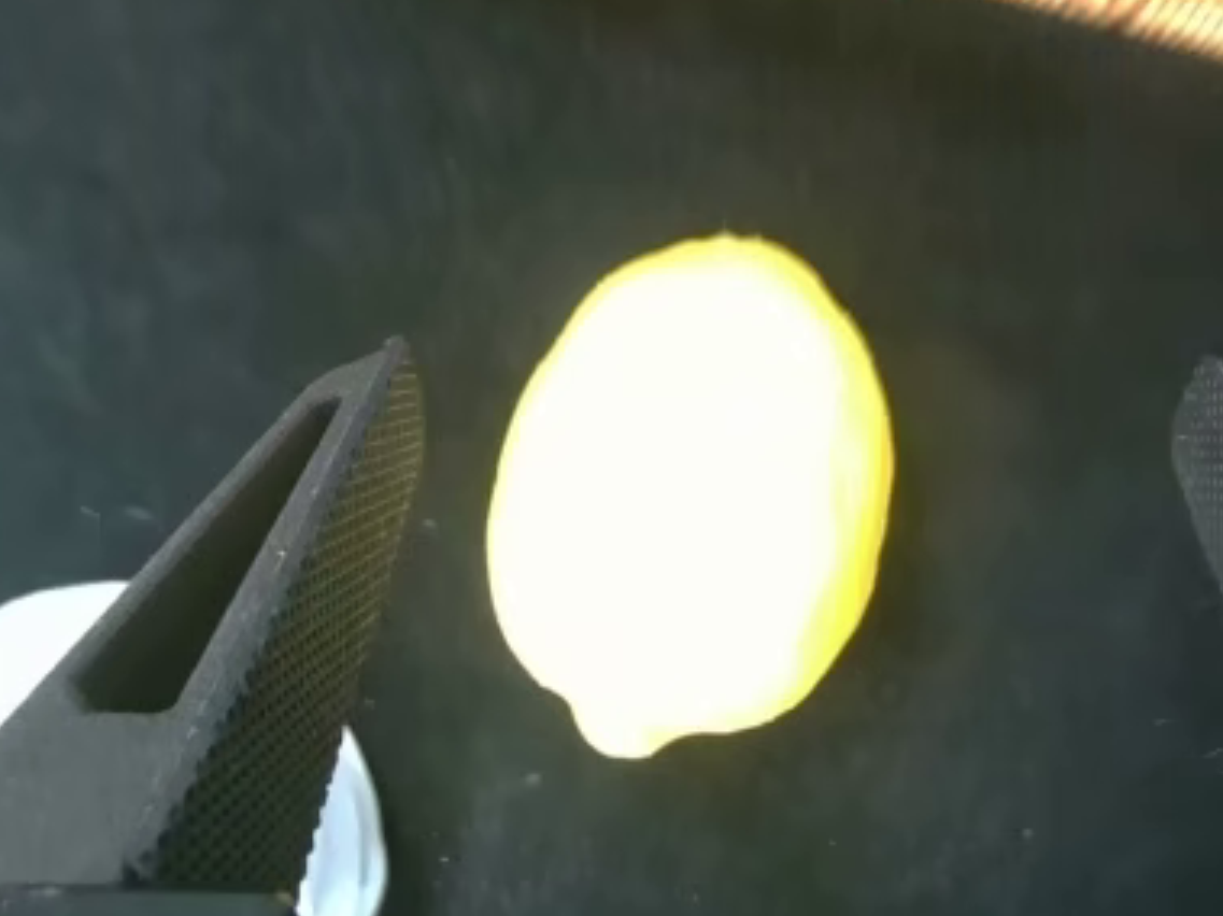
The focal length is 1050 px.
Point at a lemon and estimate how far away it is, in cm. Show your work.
Position in the image: (688, 495)
Edge pixels: (624, 264), (751, 727)
Span in pixels = sqrt((751 - 624)^2 + (727 - 264)^2) = 480 px
Actual span: about 7.8 cm
Distance from the camera = focal length * actual span / span in pixels = 1050 * 7.8 / 480 = 17.1 cm
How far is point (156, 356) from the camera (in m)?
0.206
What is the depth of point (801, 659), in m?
0.167
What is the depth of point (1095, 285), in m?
0.201
